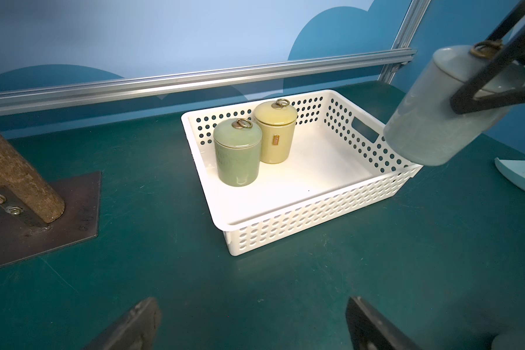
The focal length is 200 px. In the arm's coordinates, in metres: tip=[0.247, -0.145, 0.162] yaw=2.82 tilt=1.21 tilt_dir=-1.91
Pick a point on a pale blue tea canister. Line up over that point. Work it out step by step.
Pale blue tea canister: pixel (431, 130)
Where the gripper would land: (248, 346)
Gap right in the image ≈ 0.178 m
Gap up in the image ≈ 0.147 m
Image right, in the arm's axes = (cos(yaw), sin(yaw)) = (cos(2.82), sin(2.82)) = (-0.949, 0.316)
Image up, in the arm's axes = (-sin(yaw), cos(yaw)) = (-0.316, -0.949)
Move = gap right × image right + gap up × image up = 0.178 × (-0.949, 0.316) + 0.147 × (-0.316, -0.949) = (-0.215, -0.083) m
Goal = tip + move = (0.247, -0.145) + (-0.215, -0.083) = (0.032, -0.228) m
Length of the move = √((-0.215)² + (-0.083)²) = 0.230 m
Lined up to begin with (within 0.02 m)? 0.230 ≥ 0.02, so no
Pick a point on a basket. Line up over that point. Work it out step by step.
Basket: pixel (310, 216)
Where the gripper would land: (248, 346)
Gap right in the image ≈ 0.082 m
Gap up in the image ≈ 0.131 m
Image right, in the arm's axes = (cos(yaw), sin(yaw)) = (cos(2.82), sin(2.82)) = (-0.949, 0.316)
Image up, in the arm's axes = (-sin(yaw), cos(yaw)) = (-0.316, -0.949)
Move = gap right × image right + gap up × image up = 0.082 × (-0.949, 0.316) + 0.131 × (-0.316, -0.949) = (-0.119, -0.098) m
Goal = tip + move = (0.247, -0.145) + (-0.119, -0.098) = (0.128, -0.243) m
Length of the move = √((-0.119)² + (-0.098)²) = 0.154 m
Lined up to begin with (within 0.02 m)? 0.154 ≥ 0.02, so no
